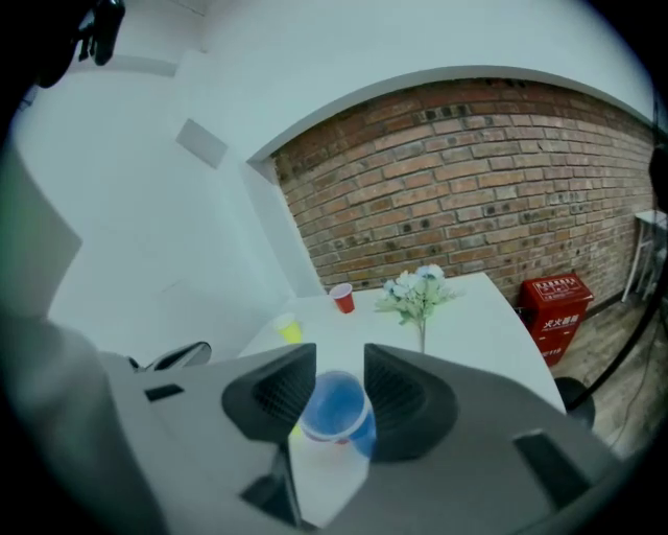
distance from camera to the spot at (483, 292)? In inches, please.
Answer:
13.6
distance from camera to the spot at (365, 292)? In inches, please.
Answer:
22.3
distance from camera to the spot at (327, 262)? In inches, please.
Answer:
32.2
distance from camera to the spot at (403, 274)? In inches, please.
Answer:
15.3
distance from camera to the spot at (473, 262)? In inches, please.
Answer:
22.9
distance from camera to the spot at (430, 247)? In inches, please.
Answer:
24.5
